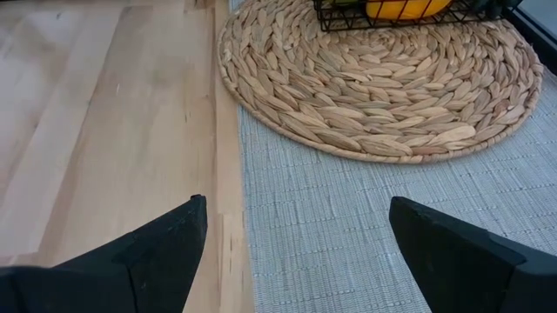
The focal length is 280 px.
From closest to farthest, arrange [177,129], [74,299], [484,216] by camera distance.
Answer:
[74,299] → [484,216] → [177,129]

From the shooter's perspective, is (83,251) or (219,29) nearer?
(83,251)

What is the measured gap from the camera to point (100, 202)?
0.784 ft

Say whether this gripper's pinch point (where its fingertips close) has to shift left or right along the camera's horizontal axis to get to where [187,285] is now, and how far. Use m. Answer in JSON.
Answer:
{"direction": "left", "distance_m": 0.038}

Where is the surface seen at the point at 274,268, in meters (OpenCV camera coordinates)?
(-0.002, 0.080, 0.206)

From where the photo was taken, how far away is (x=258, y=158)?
0.261 m

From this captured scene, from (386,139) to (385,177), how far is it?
0.035 m

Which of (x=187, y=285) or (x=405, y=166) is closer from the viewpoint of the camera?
(x=187, y=285)

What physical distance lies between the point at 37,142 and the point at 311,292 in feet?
0.963

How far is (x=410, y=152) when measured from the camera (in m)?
0.249

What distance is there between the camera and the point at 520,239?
215mm

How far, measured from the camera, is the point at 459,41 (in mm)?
337

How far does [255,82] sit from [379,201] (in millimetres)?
174

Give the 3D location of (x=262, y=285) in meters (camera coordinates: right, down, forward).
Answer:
(-0.010, 0.090, 0.200)

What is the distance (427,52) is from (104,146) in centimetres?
36.5

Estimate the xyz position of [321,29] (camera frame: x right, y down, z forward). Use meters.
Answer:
(0.057, -0.163, 0.356)

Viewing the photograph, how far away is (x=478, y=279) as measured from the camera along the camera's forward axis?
0.067 m

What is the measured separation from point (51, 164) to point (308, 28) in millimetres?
320

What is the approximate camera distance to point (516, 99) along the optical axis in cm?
28.4

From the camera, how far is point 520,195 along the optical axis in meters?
0.237

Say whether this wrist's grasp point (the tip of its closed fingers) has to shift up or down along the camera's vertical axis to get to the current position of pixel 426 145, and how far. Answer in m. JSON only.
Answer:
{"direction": "up", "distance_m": 0.030}

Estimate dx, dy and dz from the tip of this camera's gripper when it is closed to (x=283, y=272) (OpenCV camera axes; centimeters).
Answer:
(-0.6, 6.4, 9.5)

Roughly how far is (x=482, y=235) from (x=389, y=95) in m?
0.244

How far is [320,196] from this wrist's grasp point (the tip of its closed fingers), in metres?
0.133

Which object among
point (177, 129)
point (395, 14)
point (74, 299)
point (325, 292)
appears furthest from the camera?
point (395, 14)

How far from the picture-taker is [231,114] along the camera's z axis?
293 millimetres
